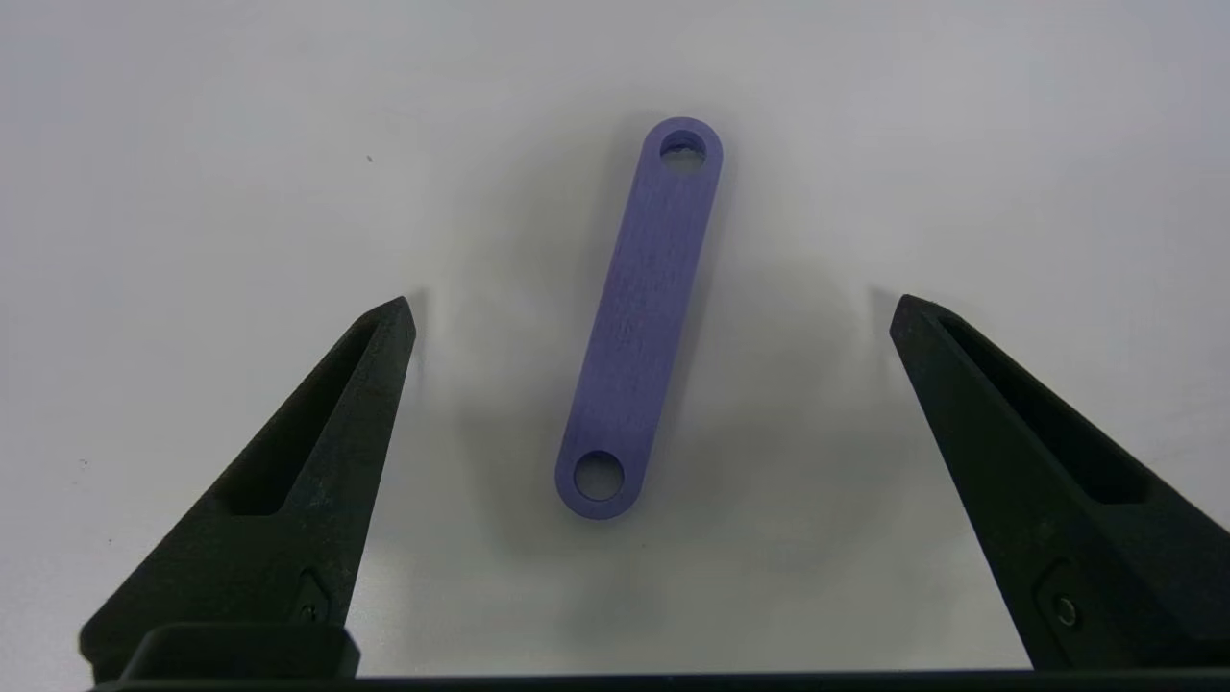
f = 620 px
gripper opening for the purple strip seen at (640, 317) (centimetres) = 1.8
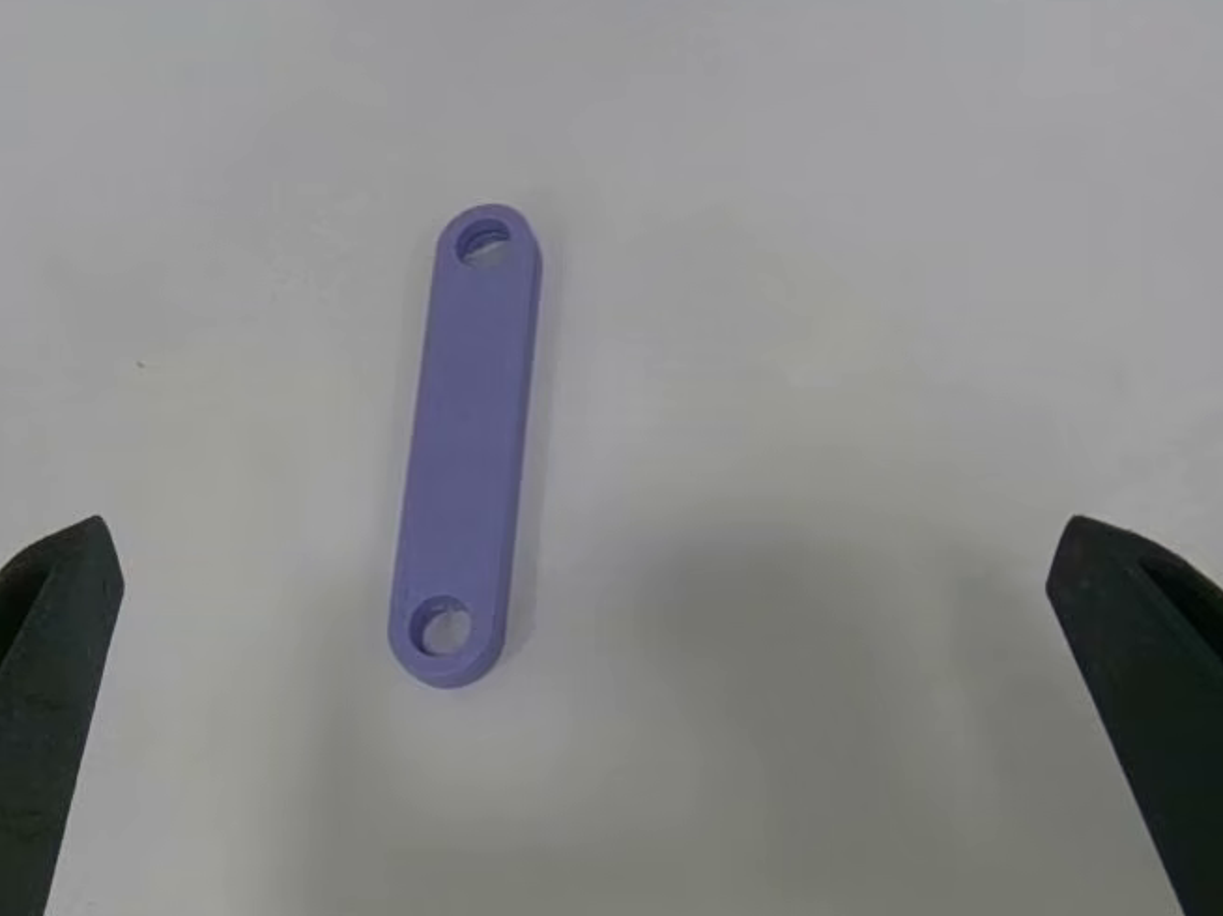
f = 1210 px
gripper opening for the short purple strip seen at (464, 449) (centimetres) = 2.0
